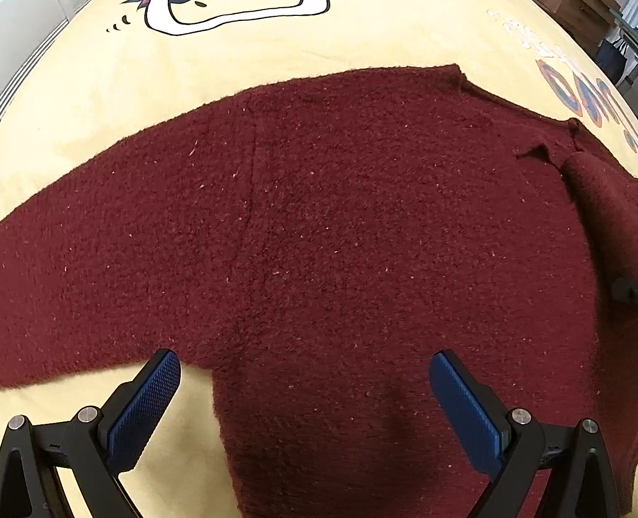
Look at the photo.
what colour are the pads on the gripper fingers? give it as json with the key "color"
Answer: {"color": "blue"}
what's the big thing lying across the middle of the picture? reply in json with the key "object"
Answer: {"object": "sweater"}
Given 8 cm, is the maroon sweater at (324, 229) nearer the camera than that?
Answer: no
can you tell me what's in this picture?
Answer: a fuzzy maroon sweater is spread out on a pale yellow sheet with printed designs, with two black gripper fingers with blue pads reaching in from the bottom.
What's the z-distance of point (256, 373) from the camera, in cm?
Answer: 14.0
